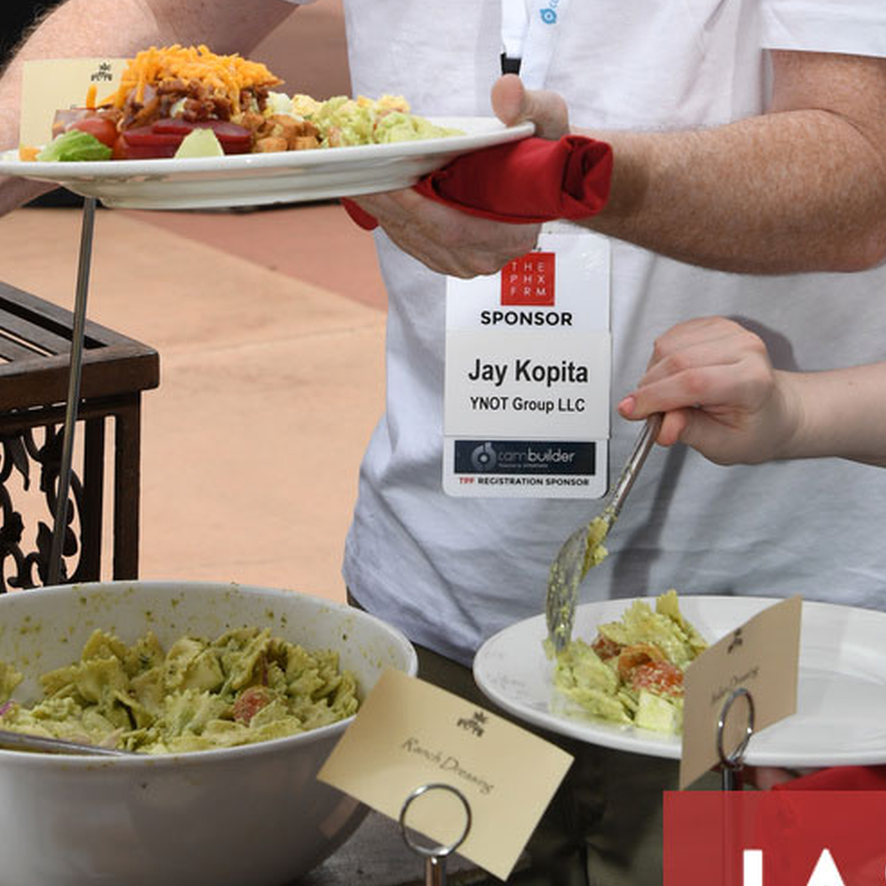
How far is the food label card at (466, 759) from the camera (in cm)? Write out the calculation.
Edges: (354, 717), (541, 820)
Actual span ≈ 10.1 cm
Span in pixels = √((541 − 354)² + (820 − 717)²) = 213 px
Focal length ≈ 5610 px
Distance = focal length × actual span ÷ span in pixels = 5610 × 10.1 ÷ 213 = 266.0 cm
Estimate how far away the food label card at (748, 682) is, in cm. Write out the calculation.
Edges: (798, 598), (681, 788)
Actual span ≈ 10.6 cm
Span in pixels = √((798 − 681)² + (788 − 598)²) = 223 px
Distance = focal length × actual span ÷ span in pixels = 5610 × 10.6 ÷ 223 = 266.7 cm
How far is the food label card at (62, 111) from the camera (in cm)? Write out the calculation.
Edges: (22, 77), (122, 77)
Actual span ≈ 5.3 cm
Span in pixels = 122 − 22 = 100 px
Distance = focal length × actual span ÷ span in pixels = 5610 × 5.3 ÷ 100 = 297.3 cm
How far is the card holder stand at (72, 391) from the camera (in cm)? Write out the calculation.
Edges: (92, 199), (55, 586)
Actual span ≈ 21.4 cm
Span in pixels = √((92 − 55)² + (586 − 199)²) = 389 px
Distance = focal length × actual span ÷ span in pixels = 5610 × 21.4 ÷ 389 = 308.6 cm
